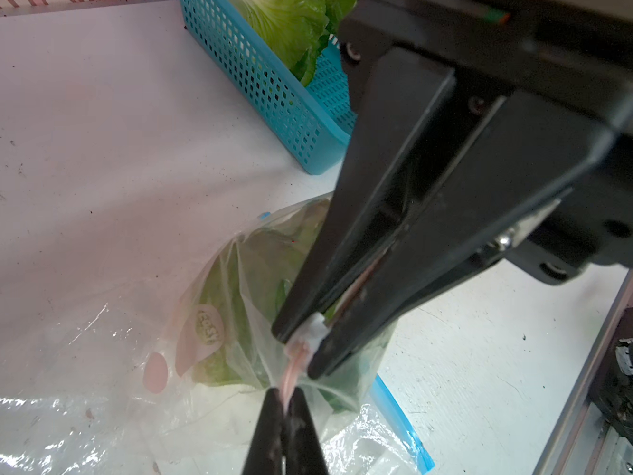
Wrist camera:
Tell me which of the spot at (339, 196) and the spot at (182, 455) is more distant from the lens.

The spot at (182, 455).

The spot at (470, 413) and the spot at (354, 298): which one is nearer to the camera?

The spot at (354, 298).

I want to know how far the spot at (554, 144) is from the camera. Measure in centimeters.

Approx. 7.4 centimetres.

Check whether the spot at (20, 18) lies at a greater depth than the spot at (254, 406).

Yes.

